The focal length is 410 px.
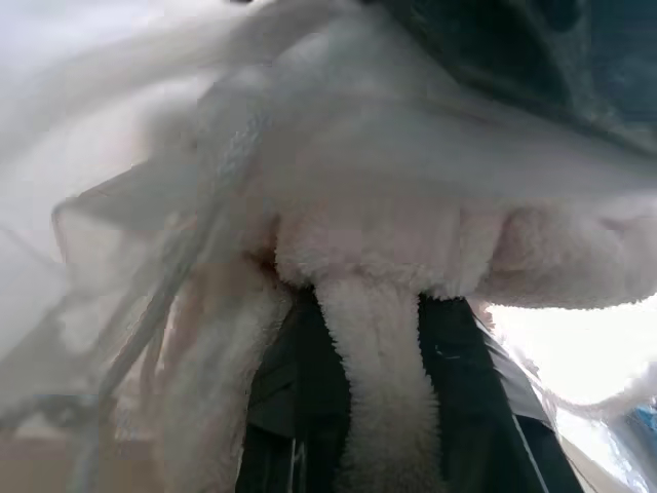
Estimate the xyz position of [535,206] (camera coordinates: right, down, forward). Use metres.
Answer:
(0.034, -0.006, 0.065)

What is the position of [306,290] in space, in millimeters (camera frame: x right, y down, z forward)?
(-3, 8, 71)

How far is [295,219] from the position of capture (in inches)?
2.78

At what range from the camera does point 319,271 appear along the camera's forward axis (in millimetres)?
67

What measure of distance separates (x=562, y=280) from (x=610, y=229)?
0.037ft

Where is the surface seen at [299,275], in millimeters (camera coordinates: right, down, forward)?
(-4, 5, 71)

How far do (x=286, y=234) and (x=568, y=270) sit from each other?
0.05m

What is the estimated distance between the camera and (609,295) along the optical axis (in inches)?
2.74

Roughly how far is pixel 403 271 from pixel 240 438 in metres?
0.04

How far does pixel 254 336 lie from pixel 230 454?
0.02m

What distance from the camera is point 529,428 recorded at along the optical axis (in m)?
0.06

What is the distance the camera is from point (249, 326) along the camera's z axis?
7.9cm

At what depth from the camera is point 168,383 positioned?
8.6 centimetres

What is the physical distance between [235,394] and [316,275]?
28 millimetres

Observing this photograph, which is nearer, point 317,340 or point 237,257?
point 317,340

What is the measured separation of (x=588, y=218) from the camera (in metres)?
0.07

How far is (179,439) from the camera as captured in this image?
79mm

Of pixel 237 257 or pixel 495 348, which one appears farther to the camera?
pixel 237 257

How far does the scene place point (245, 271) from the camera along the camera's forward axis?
8.2cm
